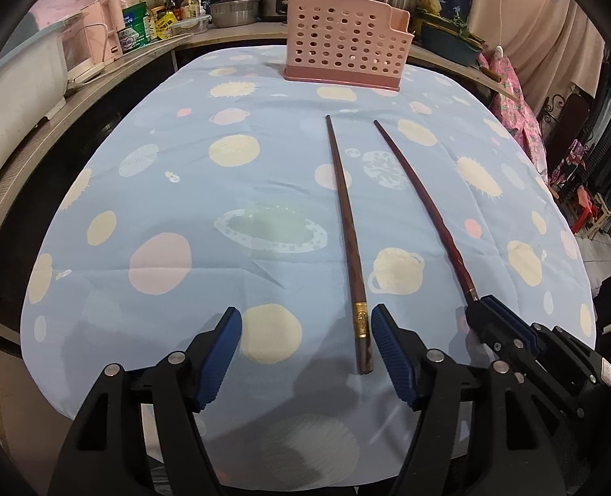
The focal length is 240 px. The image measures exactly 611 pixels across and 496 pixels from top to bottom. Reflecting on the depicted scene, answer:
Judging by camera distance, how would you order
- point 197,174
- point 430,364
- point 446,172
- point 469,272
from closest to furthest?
point 430,364
point 469,272
point 197,174
point 446,172

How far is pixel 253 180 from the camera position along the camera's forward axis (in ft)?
0.577

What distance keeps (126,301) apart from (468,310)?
0.222 metres

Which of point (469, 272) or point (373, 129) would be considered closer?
point (469, 272)

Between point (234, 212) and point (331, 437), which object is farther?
point (234, 212)

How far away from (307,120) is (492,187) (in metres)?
0.218

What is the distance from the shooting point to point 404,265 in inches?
5.86

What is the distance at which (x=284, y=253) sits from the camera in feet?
0.482

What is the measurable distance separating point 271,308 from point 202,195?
3.94 inches

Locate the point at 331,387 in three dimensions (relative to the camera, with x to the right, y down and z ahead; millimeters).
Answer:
(13, 72, 109)

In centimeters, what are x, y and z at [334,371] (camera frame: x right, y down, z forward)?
(1.5, 6.5, 11.4)

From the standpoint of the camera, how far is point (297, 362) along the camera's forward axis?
115 mm

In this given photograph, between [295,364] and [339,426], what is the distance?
0.042 metres

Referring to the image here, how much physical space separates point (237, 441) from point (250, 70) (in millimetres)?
442

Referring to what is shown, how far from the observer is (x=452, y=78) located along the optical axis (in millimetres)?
499

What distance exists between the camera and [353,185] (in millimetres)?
181

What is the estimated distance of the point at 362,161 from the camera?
19.7 centimetres

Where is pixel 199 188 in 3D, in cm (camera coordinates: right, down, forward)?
(-8.1, -4.5, 16.9)

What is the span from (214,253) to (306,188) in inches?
3.21

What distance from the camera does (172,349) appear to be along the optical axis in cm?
11.1

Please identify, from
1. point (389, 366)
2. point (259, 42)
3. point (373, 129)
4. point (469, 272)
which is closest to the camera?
point (389, 366)

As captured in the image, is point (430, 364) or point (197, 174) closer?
point (430, 364)

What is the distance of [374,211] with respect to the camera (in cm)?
16.9
